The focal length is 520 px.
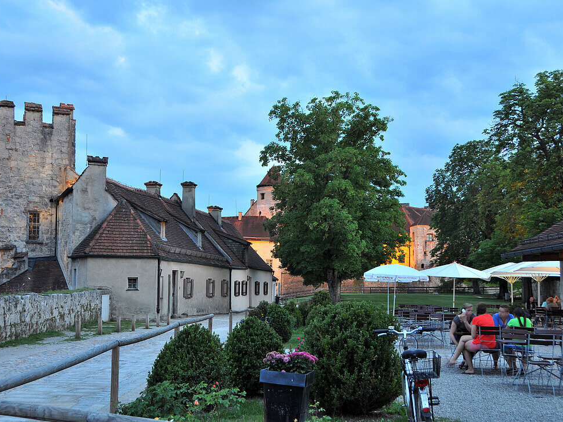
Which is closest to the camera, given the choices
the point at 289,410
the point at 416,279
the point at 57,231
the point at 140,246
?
the point at 289,410

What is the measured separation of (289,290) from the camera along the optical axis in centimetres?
7259

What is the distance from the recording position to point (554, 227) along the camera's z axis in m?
19.7

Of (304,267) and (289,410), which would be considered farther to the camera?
(304,267)

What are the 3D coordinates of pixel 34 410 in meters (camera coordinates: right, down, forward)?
(-1.56, 1.26, 3.26)

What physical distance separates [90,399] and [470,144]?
49260 mm

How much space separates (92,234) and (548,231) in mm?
20987

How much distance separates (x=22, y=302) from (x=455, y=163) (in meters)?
44.5

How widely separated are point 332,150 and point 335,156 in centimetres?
218

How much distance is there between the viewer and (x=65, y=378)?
30.5ft

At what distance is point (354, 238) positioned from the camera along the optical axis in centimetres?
2998

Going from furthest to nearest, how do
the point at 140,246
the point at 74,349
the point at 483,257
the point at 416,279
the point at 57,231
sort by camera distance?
the point at 483,257 > the point at 57,231 > the point at 140,246 > the point at 416,279 > the point at 74,349

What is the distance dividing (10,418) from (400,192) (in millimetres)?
31484

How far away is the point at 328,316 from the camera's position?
725cm

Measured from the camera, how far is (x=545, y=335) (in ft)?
32.1

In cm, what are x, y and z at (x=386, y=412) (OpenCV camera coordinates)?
(146, 282, 731)

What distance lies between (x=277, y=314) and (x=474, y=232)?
37.8m

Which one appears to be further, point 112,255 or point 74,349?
point 112,255

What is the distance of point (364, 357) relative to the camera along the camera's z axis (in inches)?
266

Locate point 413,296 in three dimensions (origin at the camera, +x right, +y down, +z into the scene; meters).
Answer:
(14.65, 9.52, 58.11)

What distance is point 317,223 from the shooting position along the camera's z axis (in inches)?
1178

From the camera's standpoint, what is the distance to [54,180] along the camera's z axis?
105ft

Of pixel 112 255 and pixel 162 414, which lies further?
pixel 112 255
